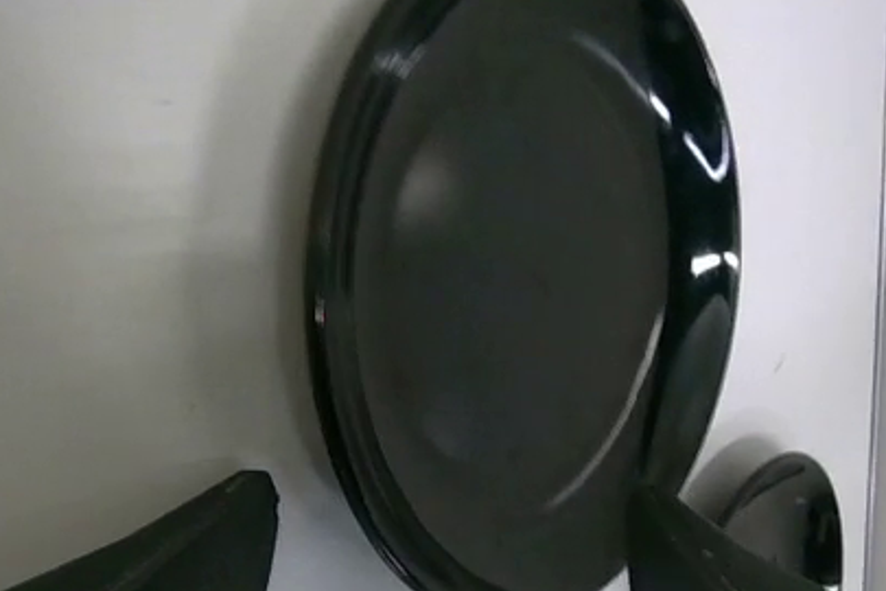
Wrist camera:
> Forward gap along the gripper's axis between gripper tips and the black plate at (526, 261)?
0.061 m
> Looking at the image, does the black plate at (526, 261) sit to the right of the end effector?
yes
